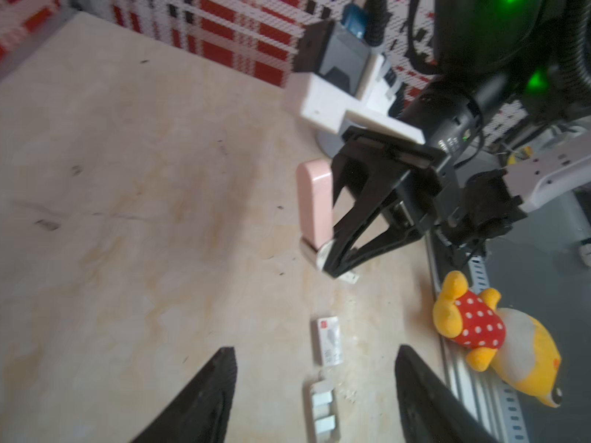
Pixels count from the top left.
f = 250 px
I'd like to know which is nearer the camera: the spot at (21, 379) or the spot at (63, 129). The spot at (21, 379)
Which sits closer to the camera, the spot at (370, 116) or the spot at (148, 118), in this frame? The spot at (370, 116)
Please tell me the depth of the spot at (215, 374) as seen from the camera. Approximately 8.0cm
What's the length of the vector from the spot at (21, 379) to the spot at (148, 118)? Approximately 33.9cm
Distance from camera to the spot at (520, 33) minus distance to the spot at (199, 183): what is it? Approximately -26.6cm
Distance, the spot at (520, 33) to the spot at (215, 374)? Approximately 21.7cm
